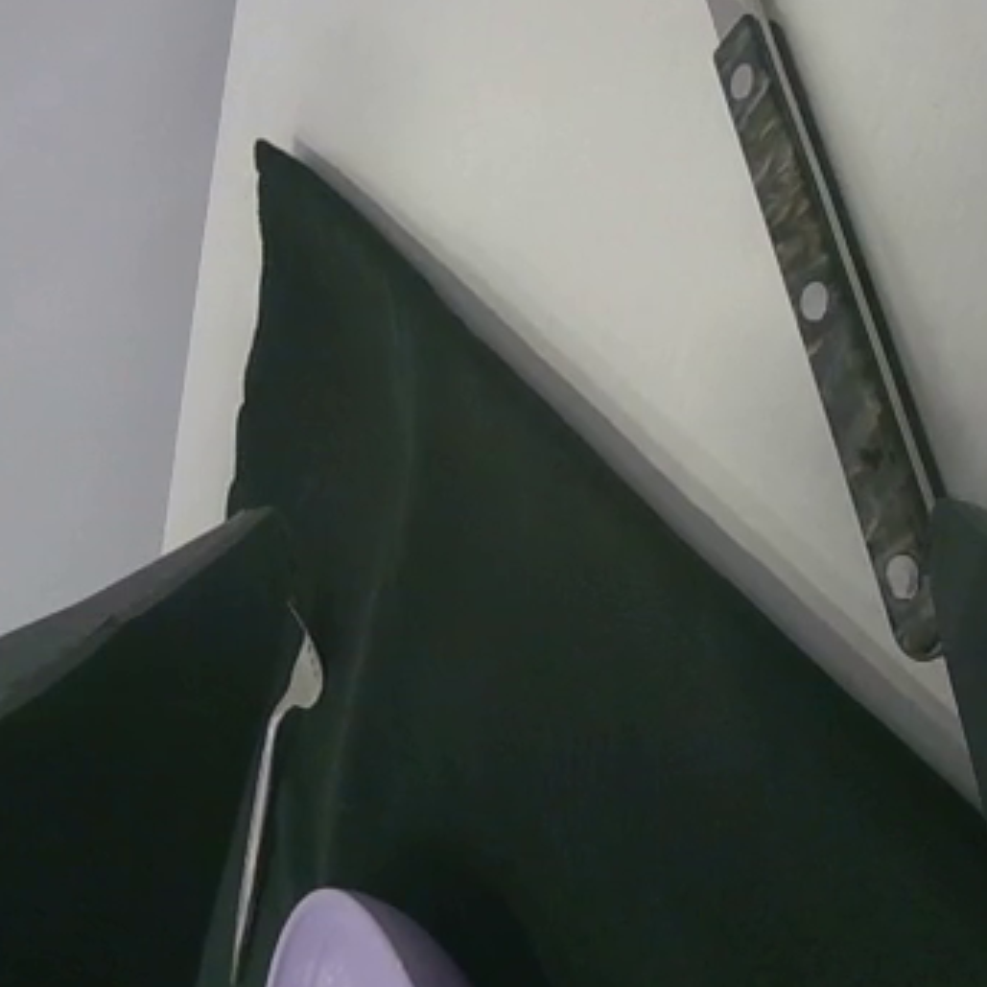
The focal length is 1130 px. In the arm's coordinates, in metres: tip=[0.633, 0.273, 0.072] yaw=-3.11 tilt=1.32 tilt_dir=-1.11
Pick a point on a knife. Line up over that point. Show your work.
Knife: pixel (873, 412)
Going straight down, the gripper lands at: (859, 543)
Offset right in the picture ~ 0.007 m
Offset up in the picture ~ 0.019 m
Picture right, in the arm's axes = (cos(yaw), sin(yaw)) = (cos(-3.11), sin(-3.11)) = (-1.000, -0.032)
Picture up, in the arm's axes = (-sin(yaw), cos(yaw)) = (0.032, -1.000)
Move = offset right * picture right + offset up * picture up = 0.007 * (-1.000, -0.032) + 0.019 * (0.032, -1.000) = (-0.006, -0.019) m
Target = tip + move = (0.633, 0.273) + (-0.006, -0.019) = (0.627, 0.254) m
Length of the move = sqrt((-0.006)**2 + (-0.019)**2) = 0.01992 m
Lined up already (within 0.02 m)? 0.01992 < 0.02, so yes
